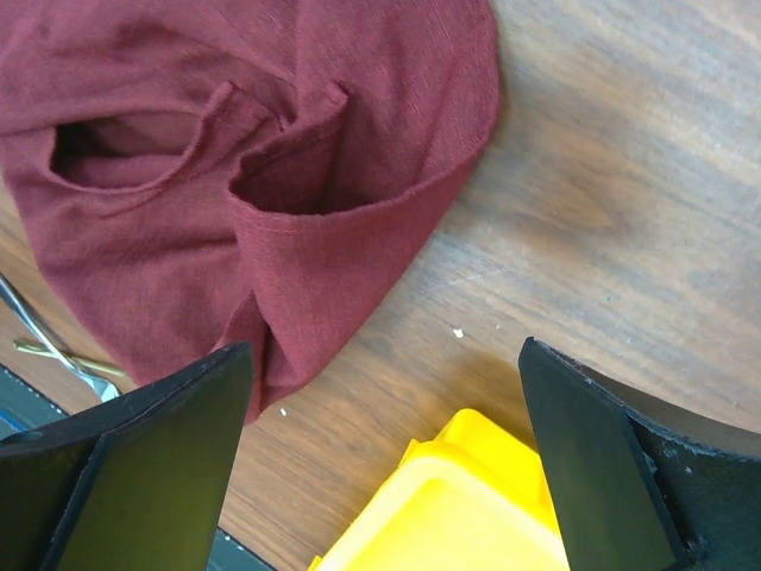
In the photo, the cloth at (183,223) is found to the left of the gripper.
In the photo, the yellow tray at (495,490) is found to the right of the gripper.
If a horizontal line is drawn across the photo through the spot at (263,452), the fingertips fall above it.
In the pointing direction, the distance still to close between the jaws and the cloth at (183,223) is 120 mm.
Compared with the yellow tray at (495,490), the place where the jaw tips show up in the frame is higher.
